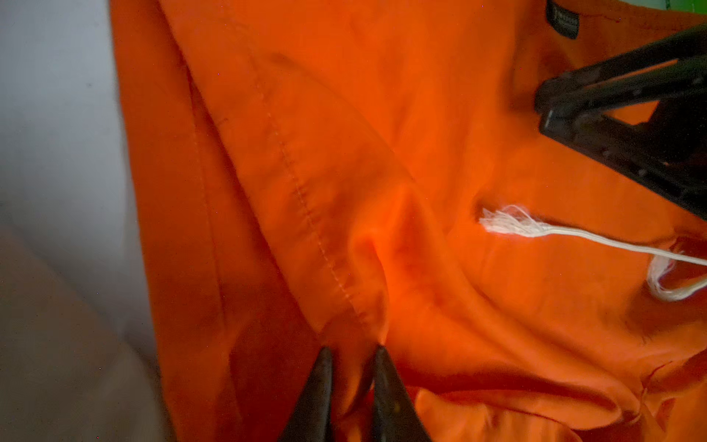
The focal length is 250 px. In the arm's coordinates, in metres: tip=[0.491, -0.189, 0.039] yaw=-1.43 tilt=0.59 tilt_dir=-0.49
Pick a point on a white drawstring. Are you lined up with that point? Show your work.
White drawstring: at (573, 233)
Going straight down, the gripper lands at: (350, 359)
Offset right in the picture ~ 0.165 m
Offset up in the picture ~ 0.040 m
Picture right, in the arm's axes = (cos(yaw), sin(yaw)) = (cos(-1.43), sin(-1.43)) = (0.140, -0.990)
Picture up, in the arm's axes = (-sin(yaw), cos(yaw)) = (0.990, 0.140)
Move = offset right * picture right + offset up * picture up = 0.165 * (0.140, -0.990) + 0.040 * (0.990, 0.140) = (0.063, -0.158) m
Target = tip + move = (0.491, -0.189) + (0.063, -0.158) = (0.554, -0.347) m
Distance to move = sqrt(0.063**2 + (-0.158)**2) = 0.170 m
Lined up (within 0.02 m)? 0.170 >= 0.02, so no
